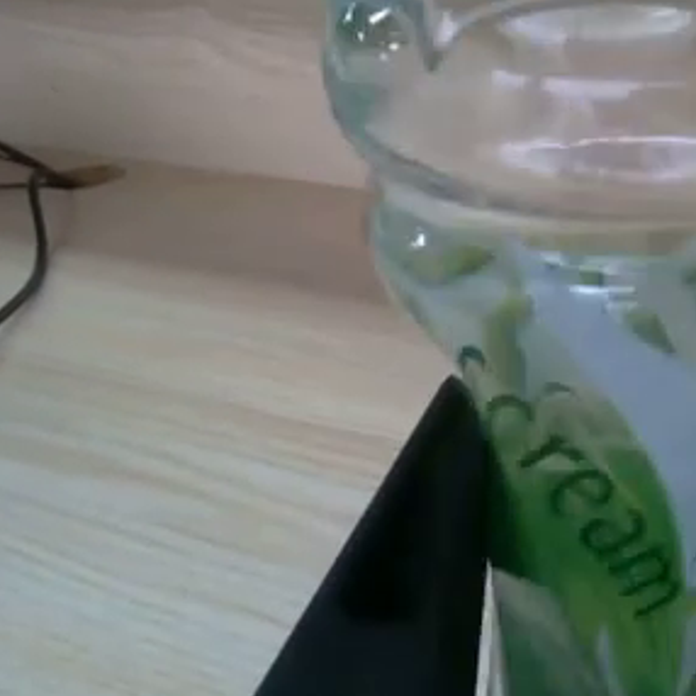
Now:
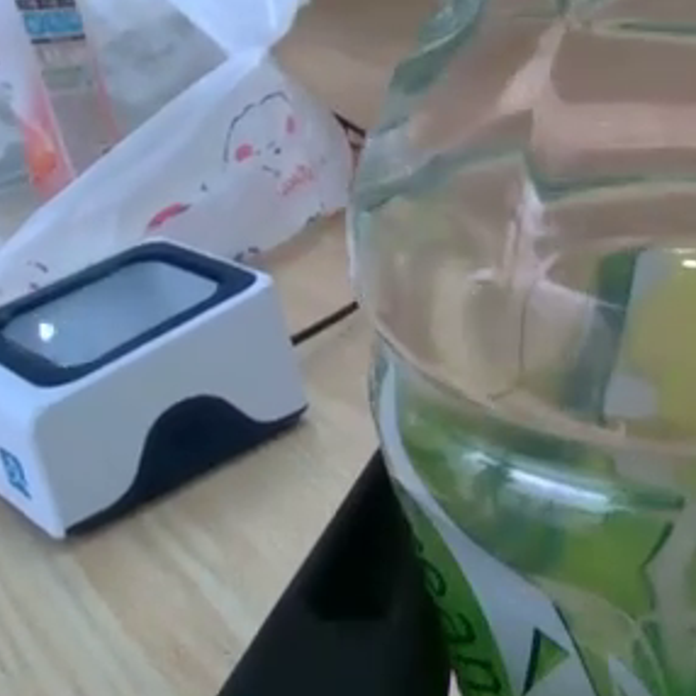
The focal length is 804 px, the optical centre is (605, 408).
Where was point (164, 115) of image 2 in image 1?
out of view
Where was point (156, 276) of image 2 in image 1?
out of view
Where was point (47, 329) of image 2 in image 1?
out of view
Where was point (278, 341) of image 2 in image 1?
out of view
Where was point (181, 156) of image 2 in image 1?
out of view
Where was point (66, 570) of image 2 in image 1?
out of view
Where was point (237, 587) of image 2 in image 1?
out of view
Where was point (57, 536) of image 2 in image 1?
out of view
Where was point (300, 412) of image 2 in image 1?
out of view
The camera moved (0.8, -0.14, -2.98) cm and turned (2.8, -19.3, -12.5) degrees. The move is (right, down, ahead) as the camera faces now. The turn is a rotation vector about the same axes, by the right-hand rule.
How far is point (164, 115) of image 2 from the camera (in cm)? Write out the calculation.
In image 1: out of view, so can't triangulate
Depth by eye: about 43.6 cm
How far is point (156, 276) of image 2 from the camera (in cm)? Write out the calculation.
In image 1: out of view, so can't triangulate
Depth by eye: about 35.4 cm
